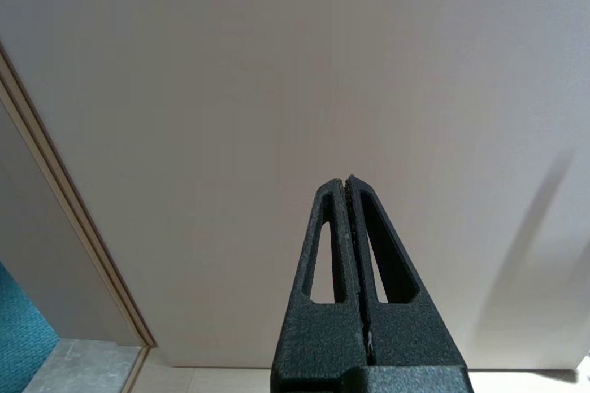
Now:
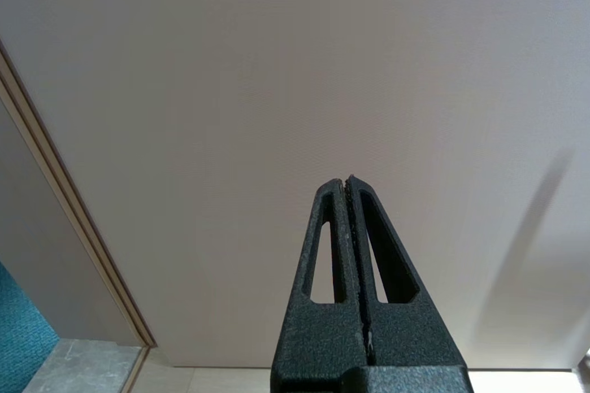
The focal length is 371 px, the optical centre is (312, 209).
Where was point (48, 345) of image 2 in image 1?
[48, 345]
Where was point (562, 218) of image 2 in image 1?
[563, 219]
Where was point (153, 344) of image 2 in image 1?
[153, 344]
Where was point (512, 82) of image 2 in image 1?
[513, 83]
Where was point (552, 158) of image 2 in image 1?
[554, 159]
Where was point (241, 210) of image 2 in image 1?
[241, 210]
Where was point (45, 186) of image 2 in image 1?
[45, 186]
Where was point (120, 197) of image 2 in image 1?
[120, 198]
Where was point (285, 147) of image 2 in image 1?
[285, 148]
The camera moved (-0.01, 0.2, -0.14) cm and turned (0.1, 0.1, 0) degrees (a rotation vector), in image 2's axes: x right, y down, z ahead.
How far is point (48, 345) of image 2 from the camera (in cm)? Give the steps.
Same point in image 1: (48, 345)
Lens distortion: small
Corrected for the turn = (48, 345) rotated by (-0.1, -0.1, 0) degrees = (47, 346)
Parallax in x = 47 - 48 = -1 px, too small to triangulate
Estimated depth ≈ 94.8 cm
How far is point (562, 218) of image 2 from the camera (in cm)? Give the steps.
Same point in image 1: (563, 219)
Lens distortion: small
Corrected for the turn = (563, 219) rotated by (-0.1, -0.1, 0) degrees = (562, 220)
Parallax in y = 220 - 218 = 2 px, too small to triangulate
Estimated depth ≈ 58.4 cm
